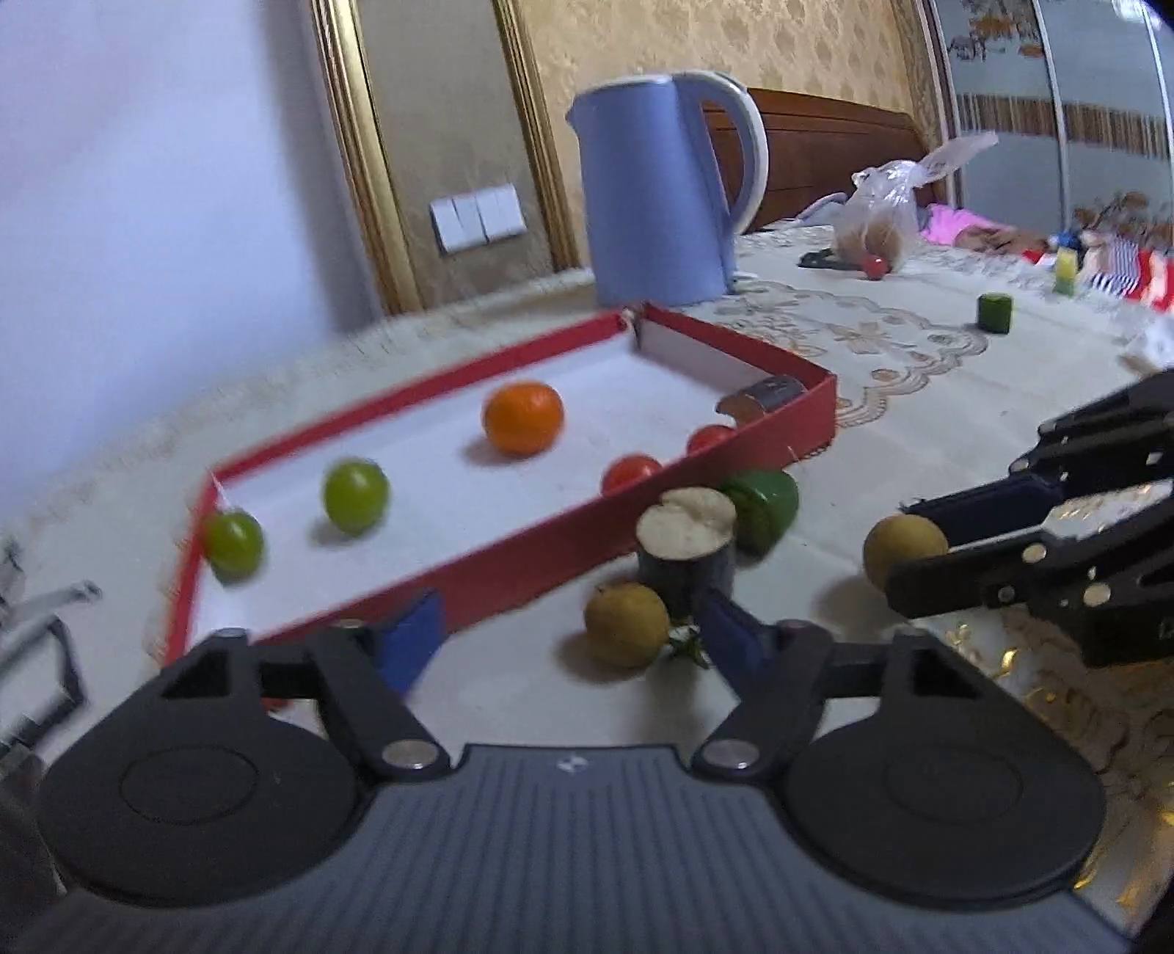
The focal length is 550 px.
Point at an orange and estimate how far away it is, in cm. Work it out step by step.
Position in the image: (519, 415)
Endpoints: (482, 419), (563, 419)
Apparent size = 563 - 482 = 81 px
Actual size ~ 4.3 cm
Depth = focal length * actual size / apparent size = 550 * 4.3 / 81 = 29.2 cm
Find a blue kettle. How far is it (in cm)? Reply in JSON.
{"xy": [662, 227], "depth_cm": 46.9}
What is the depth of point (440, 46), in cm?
76.4
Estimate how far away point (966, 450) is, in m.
0.219
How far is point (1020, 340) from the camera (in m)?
0.316
